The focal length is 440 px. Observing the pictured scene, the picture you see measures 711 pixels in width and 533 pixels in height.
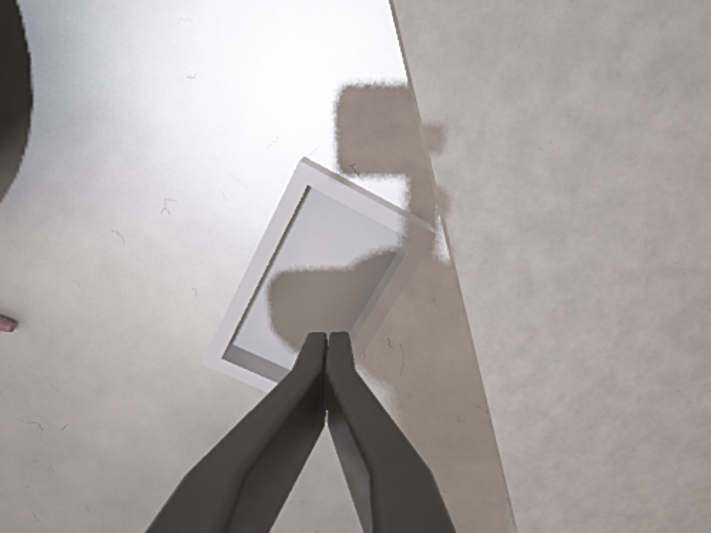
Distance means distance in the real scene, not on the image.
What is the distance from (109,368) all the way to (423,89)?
801 mm

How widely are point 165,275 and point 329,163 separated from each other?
3.72 inches

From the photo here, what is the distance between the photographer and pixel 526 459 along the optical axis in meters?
1.188

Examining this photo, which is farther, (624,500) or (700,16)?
(624,500)

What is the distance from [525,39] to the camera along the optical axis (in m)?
0.837

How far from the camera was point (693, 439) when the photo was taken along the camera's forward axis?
3.826ft

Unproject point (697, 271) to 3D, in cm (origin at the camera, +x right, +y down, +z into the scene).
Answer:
(78.5, 1.1, 100.1)

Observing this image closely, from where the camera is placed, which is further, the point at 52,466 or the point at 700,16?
the point at 700,16

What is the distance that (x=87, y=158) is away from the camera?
0.190m

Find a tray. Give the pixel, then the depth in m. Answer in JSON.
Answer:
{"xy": [317, 275], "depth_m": 0.206}

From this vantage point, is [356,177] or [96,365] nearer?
[356,177]

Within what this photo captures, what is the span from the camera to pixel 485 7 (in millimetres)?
819

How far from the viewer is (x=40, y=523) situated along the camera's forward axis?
0.263 m

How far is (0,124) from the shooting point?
0.608ft

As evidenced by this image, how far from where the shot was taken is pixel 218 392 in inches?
9.11

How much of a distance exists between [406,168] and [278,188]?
5.7cm

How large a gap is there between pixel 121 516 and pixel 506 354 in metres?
0.962

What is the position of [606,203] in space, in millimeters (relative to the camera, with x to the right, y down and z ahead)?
(543, -137, 946)
